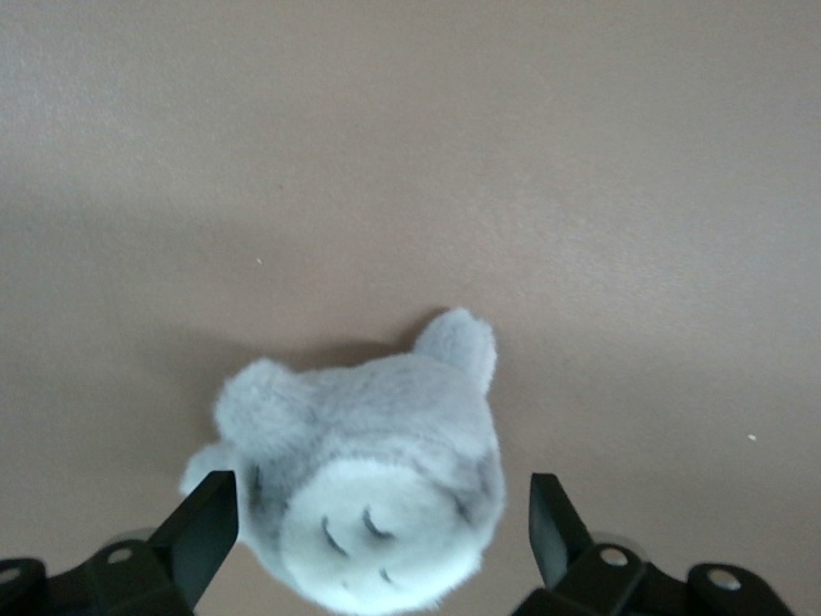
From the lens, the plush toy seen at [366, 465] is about 0.13 meters away.
